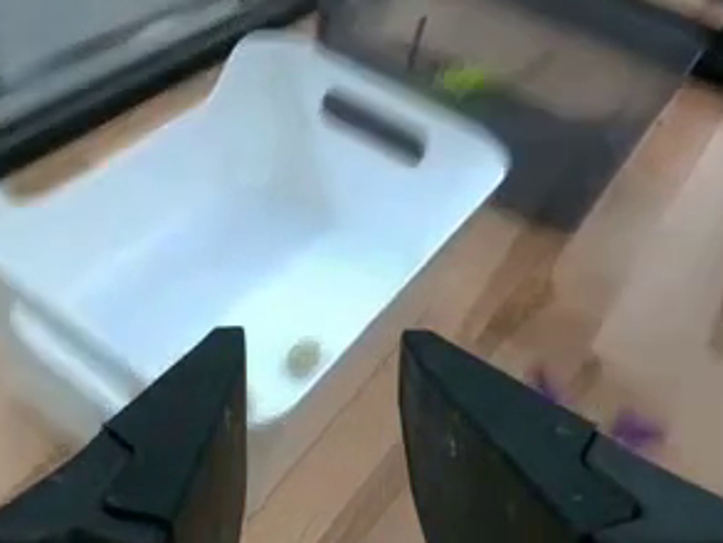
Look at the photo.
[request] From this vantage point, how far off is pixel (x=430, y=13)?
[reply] It's 57.2 centimeters away.
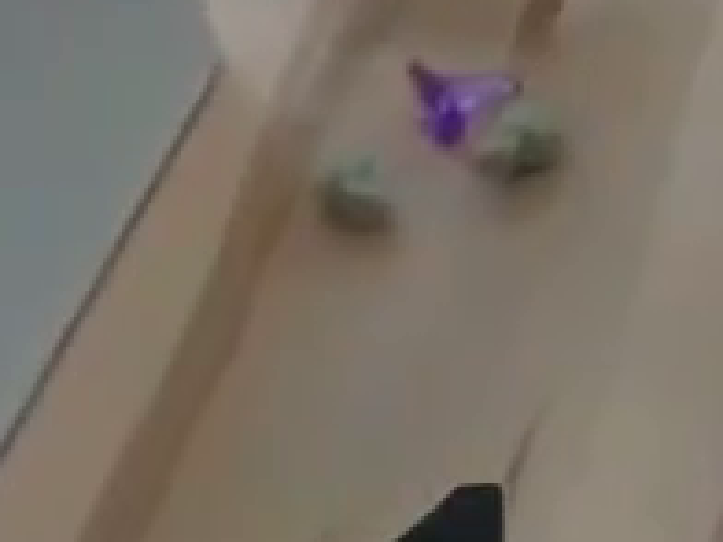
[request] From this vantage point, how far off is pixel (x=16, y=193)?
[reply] It's 23.3 centimeters away.
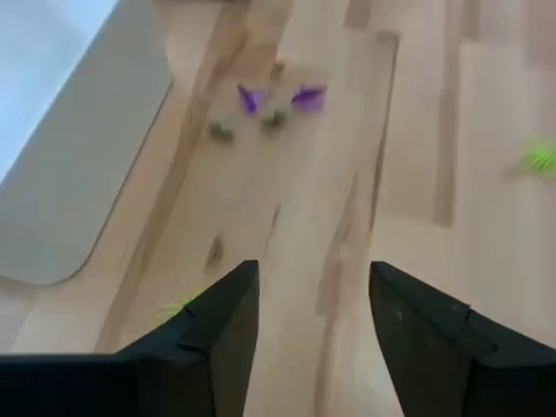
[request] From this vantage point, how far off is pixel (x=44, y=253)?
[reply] It's 18.2 centimeters away.
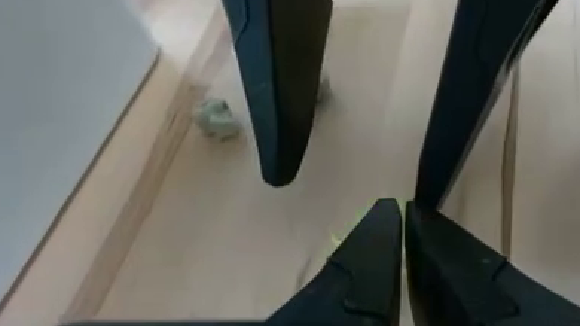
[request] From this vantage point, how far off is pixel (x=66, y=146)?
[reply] It's 18.9 centimeters away.
